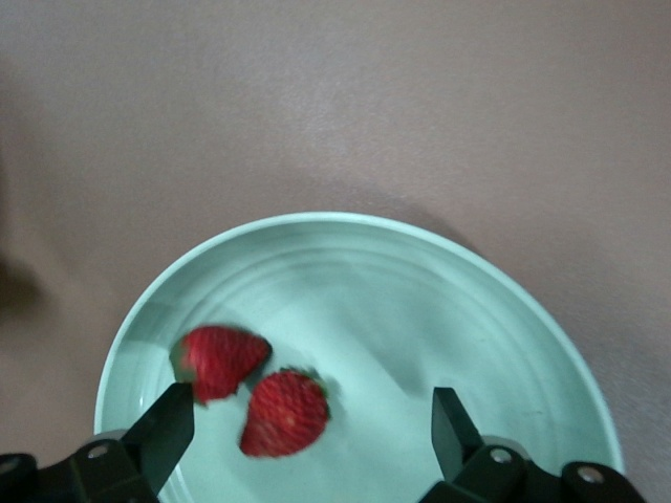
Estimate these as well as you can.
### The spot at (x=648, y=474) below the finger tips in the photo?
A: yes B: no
A

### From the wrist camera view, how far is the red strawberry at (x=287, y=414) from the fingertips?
1.6cm

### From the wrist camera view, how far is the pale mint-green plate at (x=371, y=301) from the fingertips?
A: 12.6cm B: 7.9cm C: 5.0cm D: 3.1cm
C

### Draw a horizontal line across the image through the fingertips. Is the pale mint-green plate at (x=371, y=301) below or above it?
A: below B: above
B

